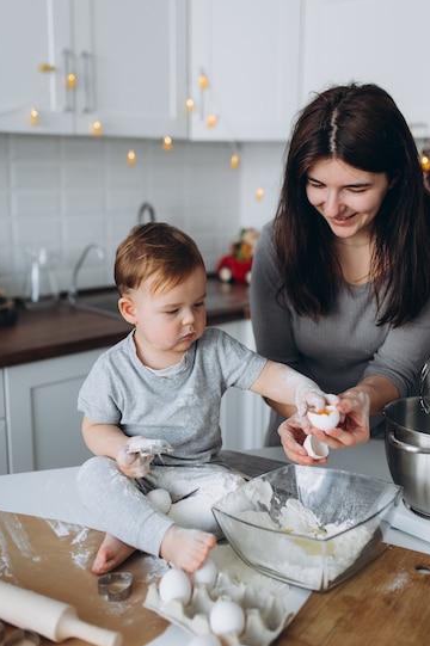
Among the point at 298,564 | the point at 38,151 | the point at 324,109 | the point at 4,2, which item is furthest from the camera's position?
the point at 38,151

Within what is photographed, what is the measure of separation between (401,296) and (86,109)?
1.28 meters

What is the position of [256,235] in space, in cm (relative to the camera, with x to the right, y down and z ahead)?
(17, -35, 297)

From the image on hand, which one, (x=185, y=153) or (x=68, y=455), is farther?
(x=185, y=153)

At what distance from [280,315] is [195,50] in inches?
54.6

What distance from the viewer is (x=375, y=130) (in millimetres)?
1244

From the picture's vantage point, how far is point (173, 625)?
80 cm

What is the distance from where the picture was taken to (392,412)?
3.66 feet

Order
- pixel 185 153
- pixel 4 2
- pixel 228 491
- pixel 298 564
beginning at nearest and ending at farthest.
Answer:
1. pixel 298 564
2. pixel 228 491
3. pixel 4 2
4. pixel 185 153

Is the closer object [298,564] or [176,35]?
[298,564]

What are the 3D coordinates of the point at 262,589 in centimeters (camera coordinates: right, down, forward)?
(5, 30, 84)

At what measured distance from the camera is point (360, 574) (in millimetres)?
886

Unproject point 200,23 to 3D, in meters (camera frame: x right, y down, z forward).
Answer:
(-0.05, -1.03, 2.52)

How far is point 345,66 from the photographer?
7.51 ft

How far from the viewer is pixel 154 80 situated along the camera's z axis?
244cm

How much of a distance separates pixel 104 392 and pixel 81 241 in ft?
5.34

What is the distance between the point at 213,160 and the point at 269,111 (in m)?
0.61

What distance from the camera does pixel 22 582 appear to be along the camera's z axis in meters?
0.87

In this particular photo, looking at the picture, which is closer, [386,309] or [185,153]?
[386,309]

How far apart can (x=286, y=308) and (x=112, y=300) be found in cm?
121

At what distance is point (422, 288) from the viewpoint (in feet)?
4.62

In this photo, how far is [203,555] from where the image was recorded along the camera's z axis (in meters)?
0.84

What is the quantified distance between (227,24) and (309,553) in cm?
208
